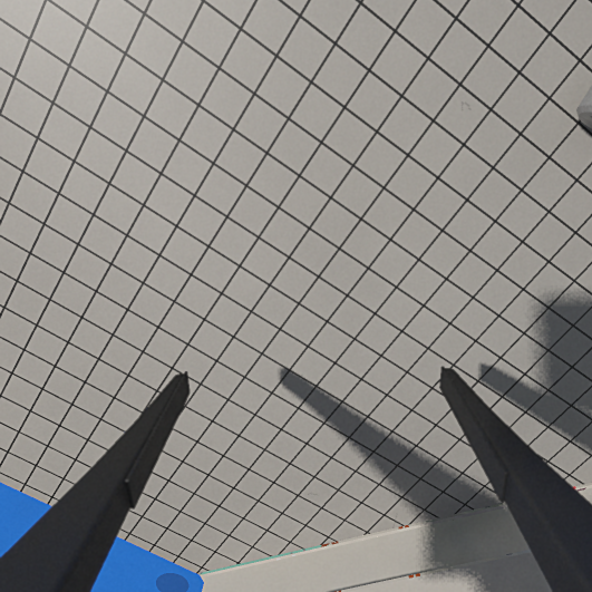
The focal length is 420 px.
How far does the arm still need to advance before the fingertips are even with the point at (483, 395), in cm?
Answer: 3.2 centimetres
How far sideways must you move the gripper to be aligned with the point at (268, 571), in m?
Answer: 0.018 metres to the left
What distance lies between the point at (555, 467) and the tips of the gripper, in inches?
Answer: 4.4 inches
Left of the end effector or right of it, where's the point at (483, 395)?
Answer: right
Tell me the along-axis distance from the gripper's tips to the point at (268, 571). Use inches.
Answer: 1.2 inches
